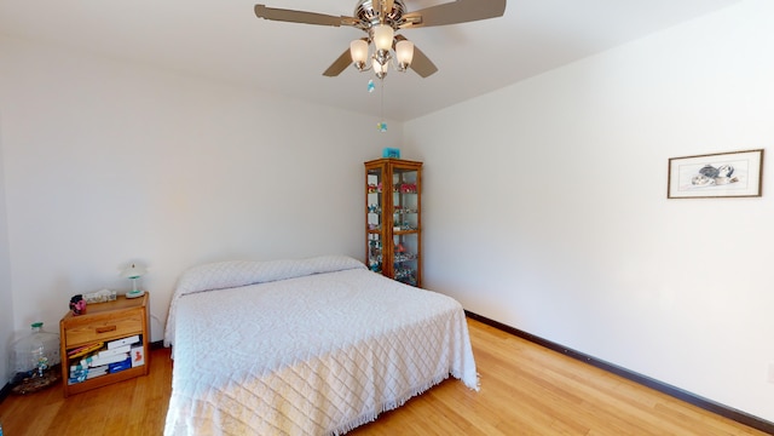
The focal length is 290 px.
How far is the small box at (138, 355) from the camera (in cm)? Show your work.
Endpoints: (137, 345), (137, 367)
Real size ≈ 15.5 cm
Apparent size = 367 - 345 = 22 px
Distance from the camera = focal length × real size / apparent size = 290 × 15.5 / 22 = 204.3 cm
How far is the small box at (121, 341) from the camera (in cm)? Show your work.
Endpoints: (106, 346), (140, 338)
Real size ≈ 24.8 cm
Apparent size = √((140 - 106)² + (346 - 338)²) = 35 px
Distance from the camera = focal length × real size / apparent size = 290 × 24.8 / 35 = 205.5 cm
